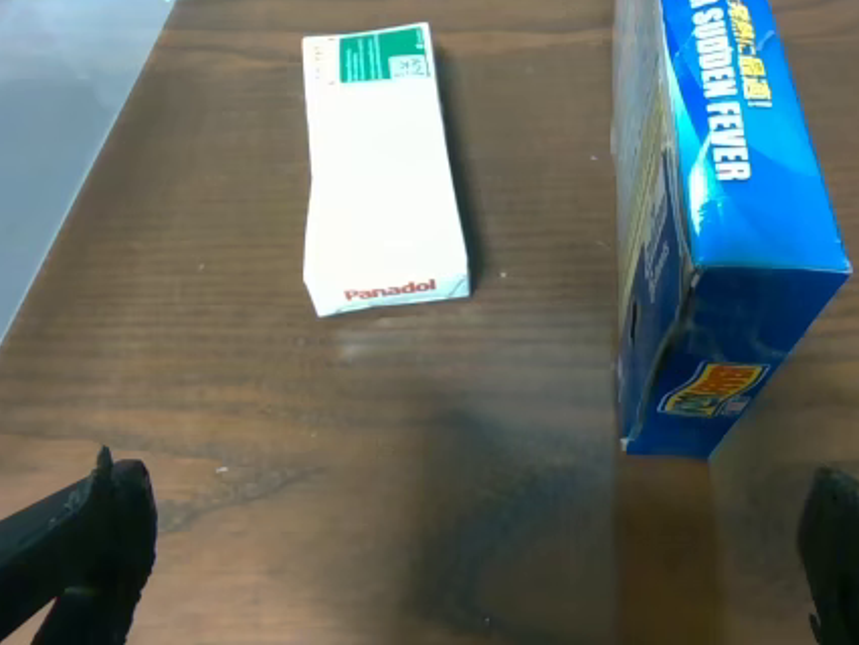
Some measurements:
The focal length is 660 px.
The forward distance from the fingertips along the approach axis to the container seen at column 3, row 15 is 0.206 m.
The lateral shift required before the jaws line up with the container seen at column 3, row 15 is 0.190 m left.
